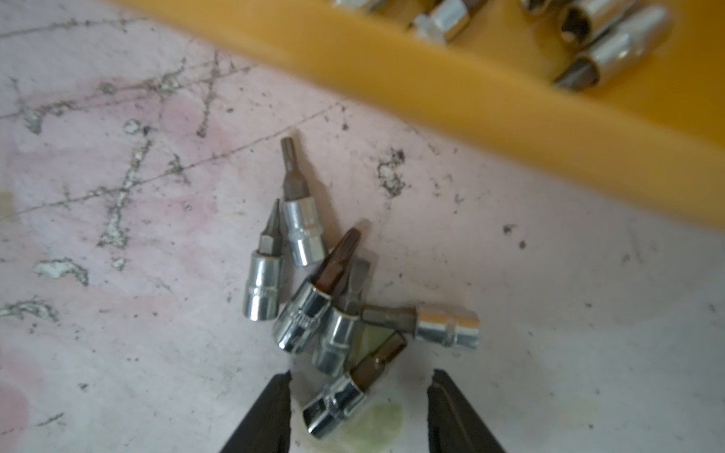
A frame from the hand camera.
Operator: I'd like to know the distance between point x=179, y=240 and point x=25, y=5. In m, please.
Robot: It's about 0.077m.
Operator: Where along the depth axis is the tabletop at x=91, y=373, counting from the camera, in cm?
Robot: The depth is 10.4cm.
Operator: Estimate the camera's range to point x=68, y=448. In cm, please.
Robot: I'd estimate 10.9cm.
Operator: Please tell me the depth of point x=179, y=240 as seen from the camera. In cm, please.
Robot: That's 9.6cm.
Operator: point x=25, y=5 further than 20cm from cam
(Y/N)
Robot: N.
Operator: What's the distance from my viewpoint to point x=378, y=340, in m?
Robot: Point x=378, y=340 sits about 0.100m away.
